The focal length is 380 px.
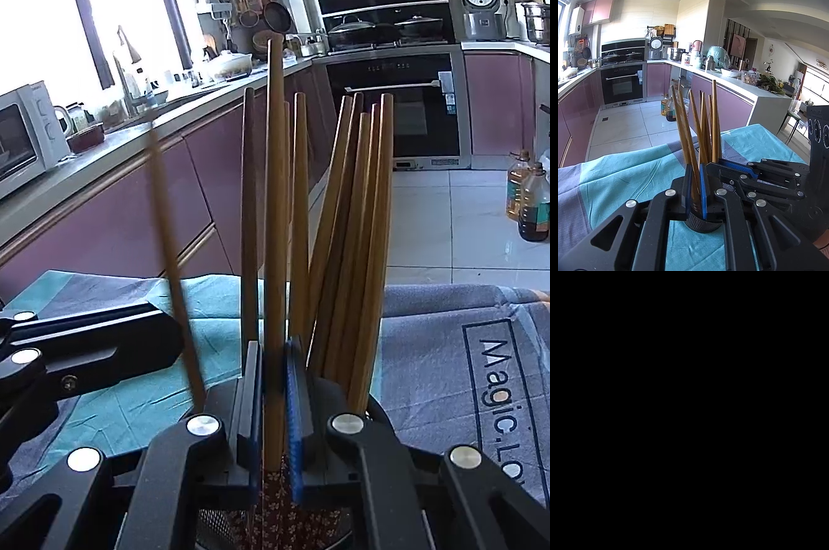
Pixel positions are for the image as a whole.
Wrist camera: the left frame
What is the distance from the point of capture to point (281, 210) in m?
0.128

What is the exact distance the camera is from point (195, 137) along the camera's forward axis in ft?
3.730

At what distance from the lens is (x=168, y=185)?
1037 mm

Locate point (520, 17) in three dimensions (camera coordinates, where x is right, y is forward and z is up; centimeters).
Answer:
(138.7, 144.0, 142.2)

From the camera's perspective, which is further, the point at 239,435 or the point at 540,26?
the point at 540,26

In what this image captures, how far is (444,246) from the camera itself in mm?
1555

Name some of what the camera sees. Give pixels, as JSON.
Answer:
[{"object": "built-in oven", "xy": [398, 108]}]

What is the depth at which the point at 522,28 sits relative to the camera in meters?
1.510

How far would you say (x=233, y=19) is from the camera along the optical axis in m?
2.132

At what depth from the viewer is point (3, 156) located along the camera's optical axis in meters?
0.727

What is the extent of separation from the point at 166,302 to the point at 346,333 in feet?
0.879

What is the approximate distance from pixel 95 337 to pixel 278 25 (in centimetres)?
285.6

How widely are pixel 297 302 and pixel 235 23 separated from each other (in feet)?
8.672

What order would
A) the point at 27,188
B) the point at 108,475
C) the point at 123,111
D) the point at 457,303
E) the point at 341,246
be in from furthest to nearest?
1. the point at 123,111
2. the point at 27,188
3. the point at 457,303
4. the point at 341,246
5. the point at 108,475

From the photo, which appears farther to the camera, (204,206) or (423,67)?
(423,67)

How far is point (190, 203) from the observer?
113.0 cm

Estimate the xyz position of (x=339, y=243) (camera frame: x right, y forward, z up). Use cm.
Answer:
(2.3, 13.4, 1.1)

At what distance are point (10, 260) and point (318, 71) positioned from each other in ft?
6.713
